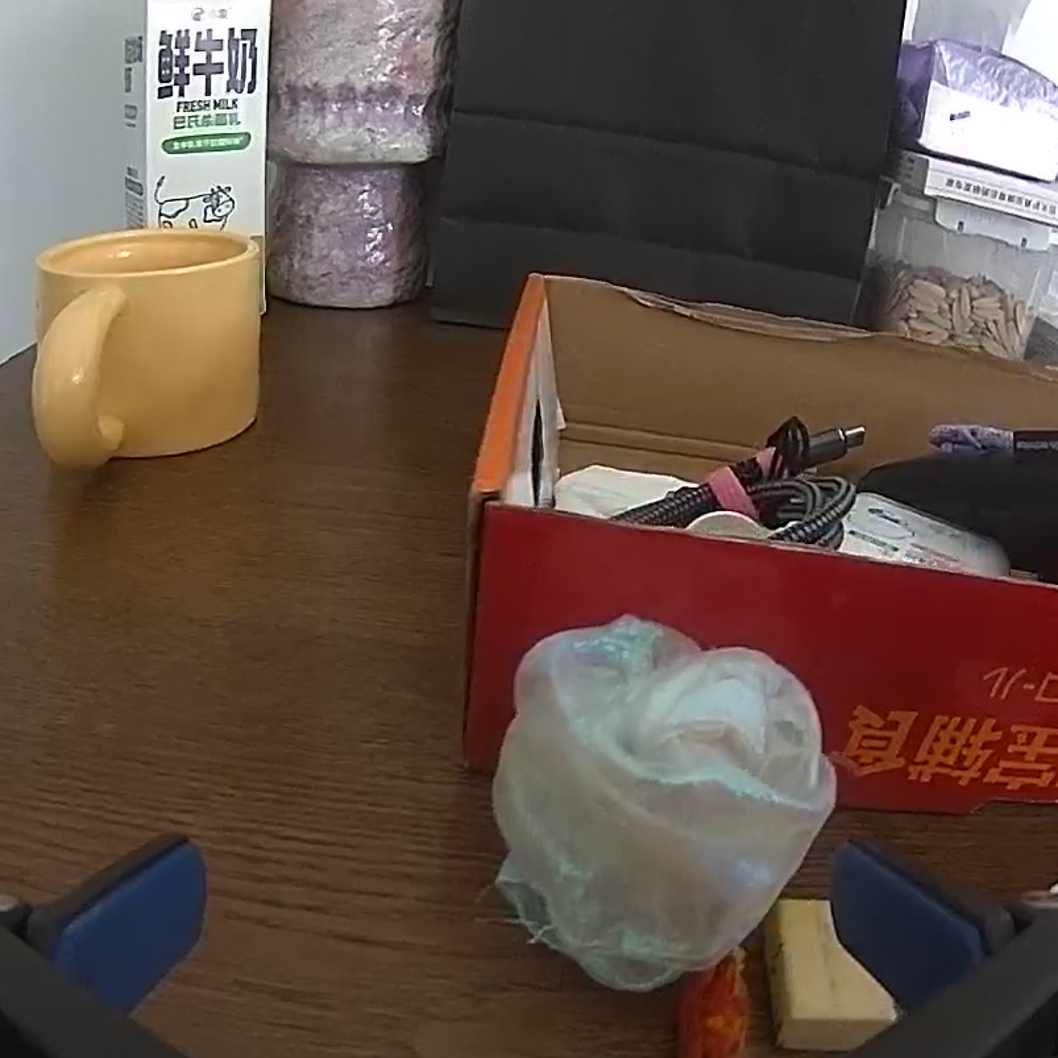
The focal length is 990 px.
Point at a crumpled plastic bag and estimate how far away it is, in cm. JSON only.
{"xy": [659, 801], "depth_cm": 15.7}
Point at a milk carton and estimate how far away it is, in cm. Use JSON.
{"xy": [202, 83], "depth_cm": 46.8}
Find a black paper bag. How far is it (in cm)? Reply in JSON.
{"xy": [676, 62], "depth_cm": 49.9}
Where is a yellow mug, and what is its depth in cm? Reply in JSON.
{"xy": [150, 355], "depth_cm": 34.7}
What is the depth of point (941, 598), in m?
0.195
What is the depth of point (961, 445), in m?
0.304
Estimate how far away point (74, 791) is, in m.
0.212
